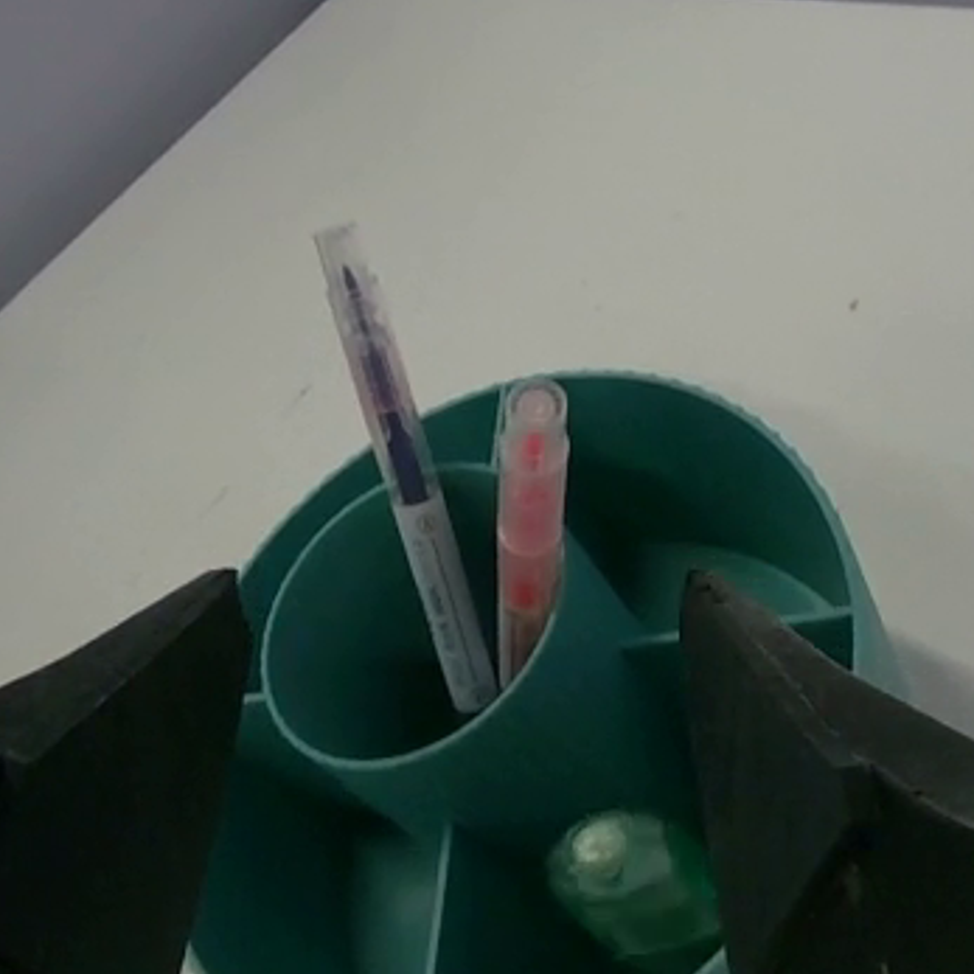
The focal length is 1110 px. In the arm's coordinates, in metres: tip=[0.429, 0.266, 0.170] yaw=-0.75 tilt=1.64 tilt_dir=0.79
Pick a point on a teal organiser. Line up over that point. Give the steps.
Teal organiser: at (385, 938)
Spot straight below the gripper: (642, 819)
Gap right in the image ≈ -0.083 m
Gap up in the image ≈ 0.010 m, ignoring height (the point only appears below the landing spot because of the viewpoint)
Image right, in the arm's axes = (cos(yaw), sin(yaw)) = (cos(-0.75), sin(-0.75)) = (0.732, -0.682)
Image up, in the arm's axes = (-sin(yaw), cos(yaw)) = (0.682, 0.732)
Move = gap right × image right + gap up × image up = -0.083 × (0.732, -0.682) + 0.010 × (0.682, 0.732) = (-0.054, 0.064) m
New position = tip + move = (0.429, 0.266) + (-0.054, 0.064) = (0.375, 0.330) m
Length of the move = √((-0.054)² + 0.064²) = 0.084 m
Already lined up (within 0.02 m)? 0.084 ≥ 0.02, so no
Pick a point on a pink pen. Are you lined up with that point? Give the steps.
Pink pen: at (537, 447)
Spot straight below the gripper: (642, 819)
Gap right in the image ≈ 0.016 m, ignoring height (the point only appears left of the landing spot because of the viewpoint)
Gap up in the image ≈ 0.016 m
Image right, in the arm's axes = (cos(yaw), sin(yaw)) = (cos(-0.75), sin(-0.75)) = (0.732, -0.682)
Image up, in the arm's axes = (-sin(yaw), cos(yaw)) = (0.682, 0.732)
Move = gap right × image right + gap up × image up = 0.016 × (0.732, -0.682) + 0.016 × (0.682, 0.732) = (0.023, 0.001) m
New position = tip + move = (0.429, 0.266) + (0.023, 0.001) = (0.452, 0.267) m
Length of the move = √(0.023² + 0.001²) = 0.023 m
Lined up (within 0.02 m)? 0.023 ≥ 0.02, so no
